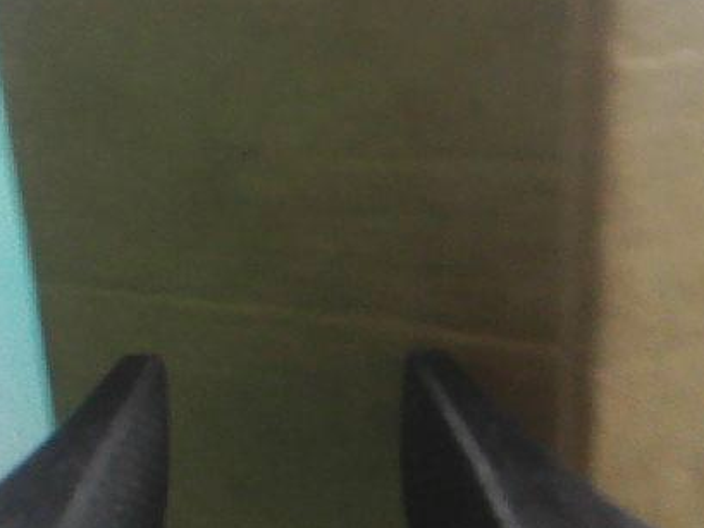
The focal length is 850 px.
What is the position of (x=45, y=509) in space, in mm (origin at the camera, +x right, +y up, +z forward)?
(-28, -22, 78)

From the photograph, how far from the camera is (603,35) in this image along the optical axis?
0.102m

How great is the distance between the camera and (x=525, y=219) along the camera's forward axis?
112 millimetres

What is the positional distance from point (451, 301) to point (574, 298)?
0.053ft

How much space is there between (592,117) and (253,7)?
5.0 centimetres

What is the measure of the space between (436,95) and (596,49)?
21mm

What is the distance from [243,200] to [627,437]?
6.5 centimetres

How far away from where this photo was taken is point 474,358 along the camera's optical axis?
12.1cm

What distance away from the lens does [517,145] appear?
0.360 feet

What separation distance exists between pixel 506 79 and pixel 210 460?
8.5 centimetres

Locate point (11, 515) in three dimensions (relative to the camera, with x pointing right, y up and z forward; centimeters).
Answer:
(-3.1, -2.3, 7.7)

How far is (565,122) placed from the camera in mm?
107

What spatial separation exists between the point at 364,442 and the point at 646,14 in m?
0.073

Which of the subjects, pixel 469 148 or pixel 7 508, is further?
pixel 469 148

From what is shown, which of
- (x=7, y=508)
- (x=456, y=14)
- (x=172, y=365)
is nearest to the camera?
(x=7, y=508)

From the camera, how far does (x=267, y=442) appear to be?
0.144 metres

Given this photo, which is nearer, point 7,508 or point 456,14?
point 7,508

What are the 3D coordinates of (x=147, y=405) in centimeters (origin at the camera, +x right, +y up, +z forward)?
(-2.5, -1.7, 10.3)

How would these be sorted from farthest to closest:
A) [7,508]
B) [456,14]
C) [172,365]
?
[172,365] > [456,14] > [7,508]

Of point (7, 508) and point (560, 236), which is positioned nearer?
point (7, 508)

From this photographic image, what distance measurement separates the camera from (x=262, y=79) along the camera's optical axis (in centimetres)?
12.4

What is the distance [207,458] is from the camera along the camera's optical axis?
0.151m

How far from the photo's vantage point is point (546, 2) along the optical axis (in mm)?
103
